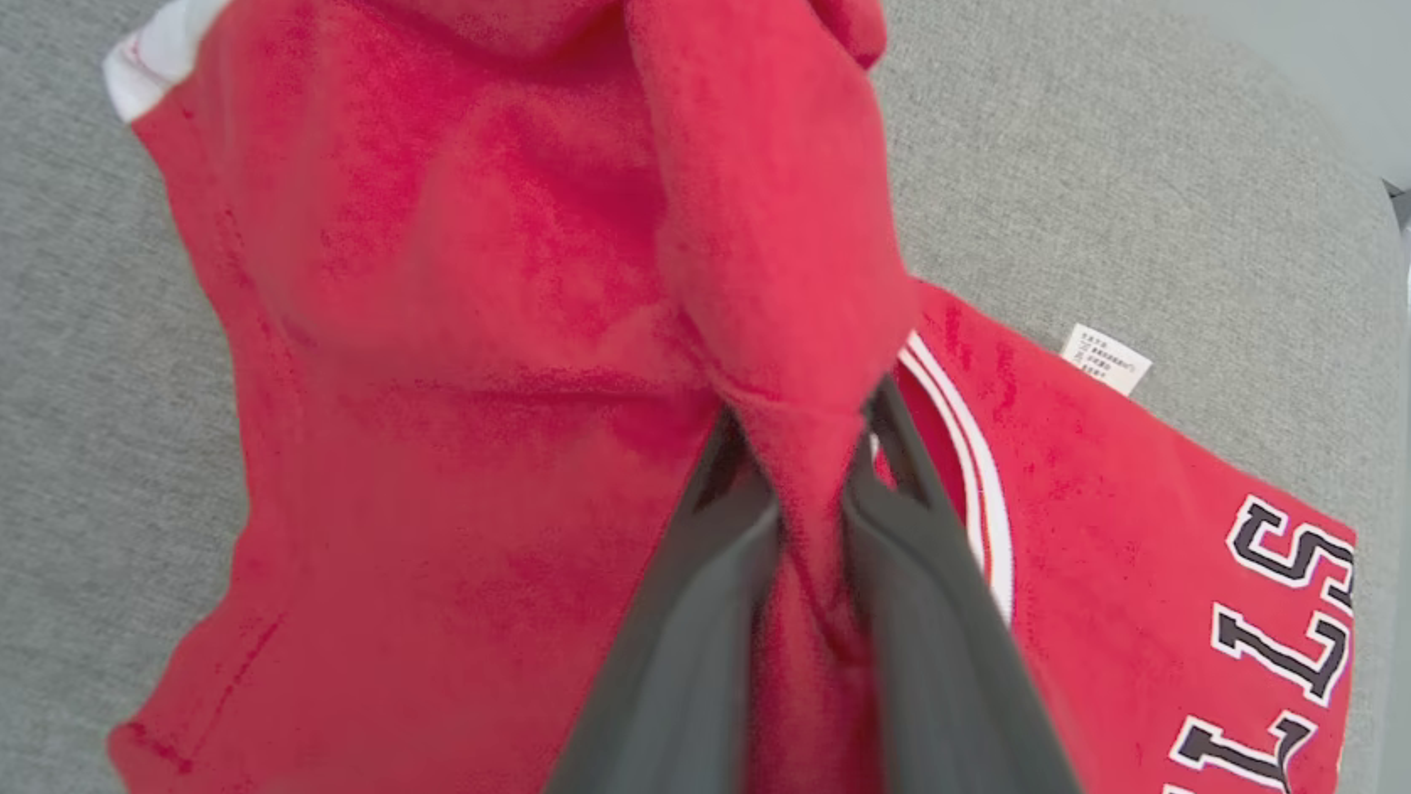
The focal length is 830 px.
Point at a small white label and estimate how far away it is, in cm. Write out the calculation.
Location: (1103, 358)
Endpoints: (1069, 337), (1140, 379)
Size in the image = sqrt((1140 - 1069)^2 + (379 - 337)^2) = 82 px
Actual size ≈ 2.5 cm
Distance from the camera = focal length * actual size / size in the image = 830 * 2.5 / 82 = 25.3 cm
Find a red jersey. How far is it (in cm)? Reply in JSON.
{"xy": [1135, 558], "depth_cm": 22.1}
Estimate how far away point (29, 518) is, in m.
0.165
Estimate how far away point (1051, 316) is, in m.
0.267
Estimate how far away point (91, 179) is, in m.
0.179
